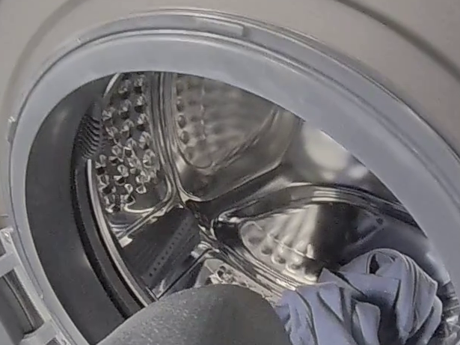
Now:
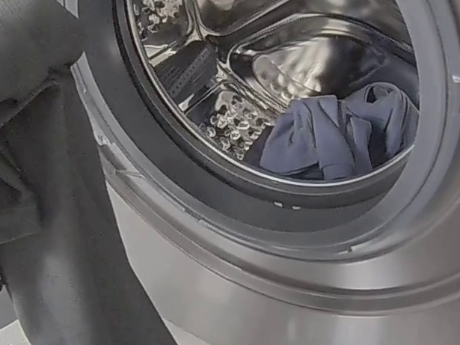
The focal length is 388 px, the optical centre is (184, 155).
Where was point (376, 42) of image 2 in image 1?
[372, 205]
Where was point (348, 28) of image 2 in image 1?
[341, 195]
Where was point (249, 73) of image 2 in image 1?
[235, 240]
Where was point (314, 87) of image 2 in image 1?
[306, 250]
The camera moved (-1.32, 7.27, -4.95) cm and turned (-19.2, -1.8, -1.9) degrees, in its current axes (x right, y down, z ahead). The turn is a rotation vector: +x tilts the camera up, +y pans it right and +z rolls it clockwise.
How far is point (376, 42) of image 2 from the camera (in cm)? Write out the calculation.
Match in image 1: (372, 205)
Lens distortion: too large to triangulate
Depth ≈ 45.4 cm
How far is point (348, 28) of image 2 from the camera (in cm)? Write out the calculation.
Match in image 1: (341, 195)
Lens distortion: too large to triangulate
Depth ≈ 46.9 cm
